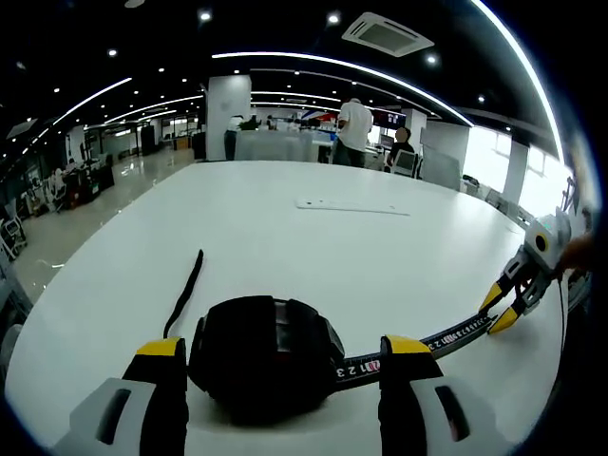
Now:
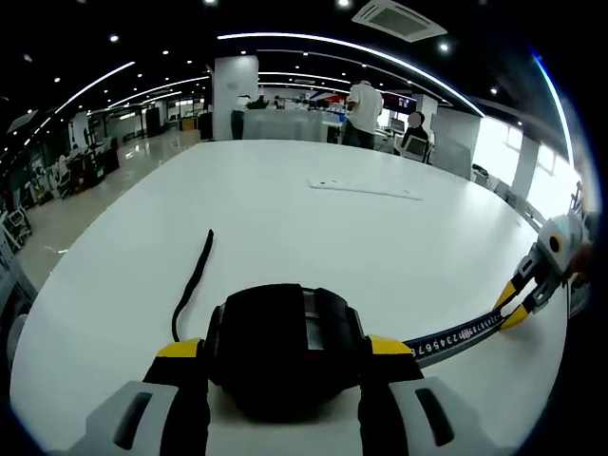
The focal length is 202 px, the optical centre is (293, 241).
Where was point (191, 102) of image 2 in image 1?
[185, 121]
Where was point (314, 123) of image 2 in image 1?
[305, 143]
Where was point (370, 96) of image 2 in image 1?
[359, 113]
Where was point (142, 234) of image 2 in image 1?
[136, 250]
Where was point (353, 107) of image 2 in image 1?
[344, 125]
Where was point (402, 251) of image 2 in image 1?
[389, 264]
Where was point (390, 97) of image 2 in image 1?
[380, 113]
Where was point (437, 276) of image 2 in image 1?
[425, 287]
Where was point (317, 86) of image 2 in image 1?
[309, 105]
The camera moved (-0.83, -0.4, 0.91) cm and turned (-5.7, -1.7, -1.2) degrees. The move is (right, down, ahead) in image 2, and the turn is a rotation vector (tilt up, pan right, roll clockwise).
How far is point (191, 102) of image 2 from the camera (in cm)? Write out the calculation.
Match in image 1: (185, 121)
Lens distortion: too large to triangulate
Estimated depth ≈ 446.7 cm
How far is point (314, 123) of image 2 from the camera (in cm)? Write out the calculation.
Match in image 1: (305, 143)
Lens distortion: too large to triangulate
Estimated depth ≈ 105.0 cm
